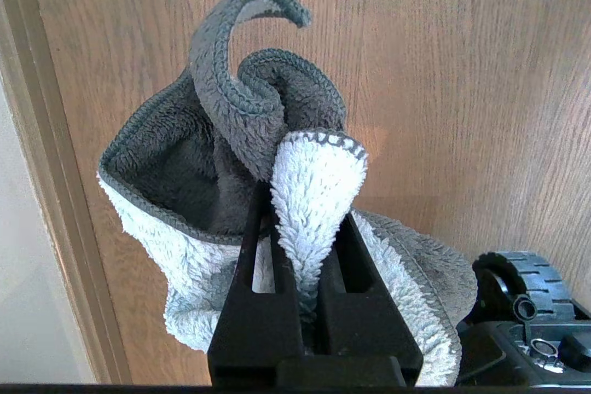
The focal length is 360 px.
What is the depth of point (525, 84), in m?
0.438
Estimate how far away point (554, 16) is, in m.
0.406
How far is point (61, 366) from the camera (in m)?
0.568
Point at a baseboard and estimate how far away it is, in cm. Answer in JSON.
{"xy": [46, 180], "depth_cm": 47.5}
